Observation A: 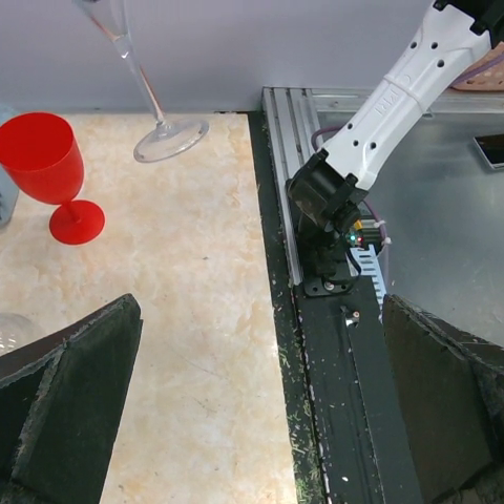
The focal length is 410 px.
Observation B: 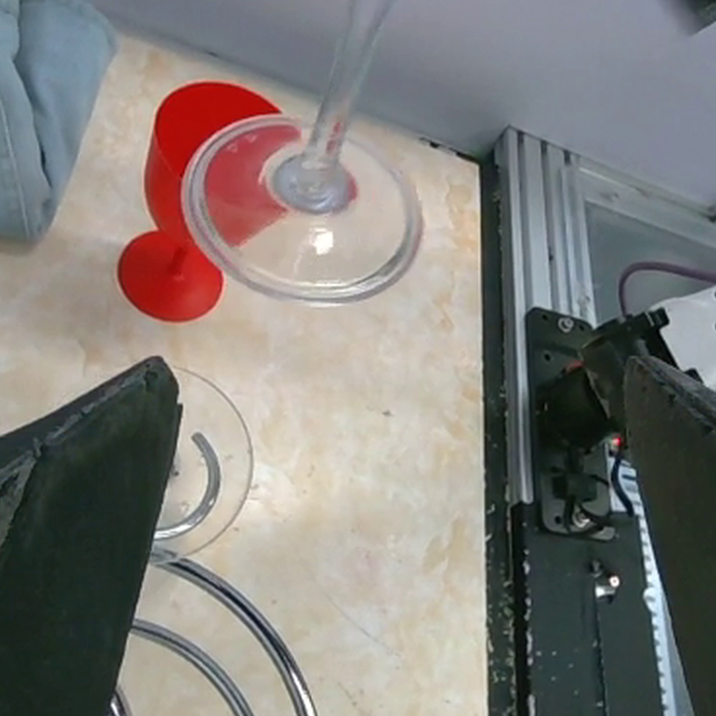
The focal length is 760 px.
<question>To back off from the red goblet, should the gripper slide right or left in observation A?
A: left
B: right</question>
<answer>B</answer>
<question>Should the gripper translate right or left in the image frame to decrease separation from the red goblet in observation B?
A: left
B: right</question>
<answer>A</answer>
